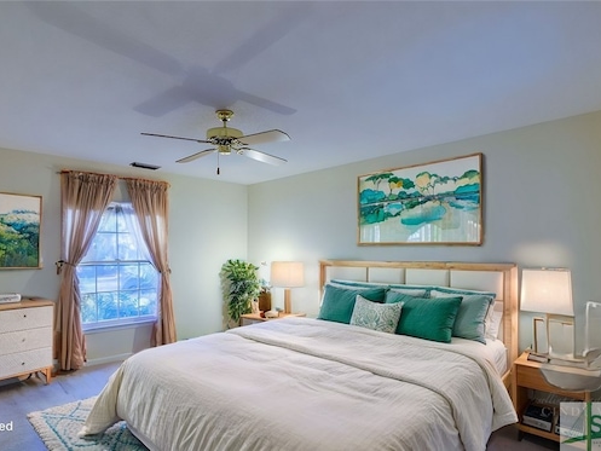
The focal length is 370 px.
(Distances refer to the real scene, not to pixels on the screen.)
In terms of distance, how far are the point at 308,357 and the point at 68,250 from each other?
10.5 feet

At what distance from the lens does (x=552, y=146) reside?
10.2 feet

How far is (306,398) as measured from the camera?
74.7 inches

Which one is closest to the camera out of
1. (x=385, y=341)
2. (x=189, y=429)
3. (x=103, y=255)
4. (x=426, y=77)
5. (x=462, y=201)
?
(x=189, y=429)

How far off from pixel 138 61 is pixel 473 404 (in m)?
2.74

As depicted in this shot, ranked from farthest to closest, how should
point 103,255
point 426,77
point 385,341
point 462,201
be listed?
point 103,255
point 462,201
point 385,341
point 426,77

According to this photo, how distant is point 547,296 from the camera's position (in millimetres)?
2833

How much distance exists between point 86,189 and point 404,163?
145 inches

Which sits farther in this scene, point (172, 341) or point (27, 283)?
point (172, 341)

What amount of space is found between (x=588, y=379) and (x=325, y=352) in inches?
71.1

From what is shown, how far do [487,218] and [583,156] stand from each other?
85cm

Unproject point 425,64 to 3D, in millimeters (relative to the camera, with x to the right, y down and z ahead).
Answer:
(714, -926, 2138)

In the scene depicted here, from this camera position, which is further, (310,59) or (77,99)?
(77,99)

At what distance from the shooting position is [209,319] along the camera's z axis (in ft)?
17.8

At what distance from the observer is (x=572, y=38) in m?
1.91

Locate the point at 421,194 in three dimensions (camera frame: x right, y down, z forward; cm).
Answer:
(126, -33, 390)

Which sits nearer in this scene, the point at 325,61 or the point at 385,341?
the point at 325,61

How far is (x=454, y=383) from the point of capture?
2.14 meters

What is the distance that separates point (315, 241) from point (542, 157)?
2681mm

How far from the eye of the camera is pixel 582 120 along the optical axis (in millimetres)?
2976

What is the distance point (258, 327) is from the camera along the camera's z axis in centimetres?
350

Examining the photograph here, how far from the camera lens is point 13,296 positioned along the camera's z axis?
3.63 m

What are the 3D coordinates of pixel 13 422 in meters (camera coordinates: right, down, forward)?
(-2.31, 1.59, 2.88)
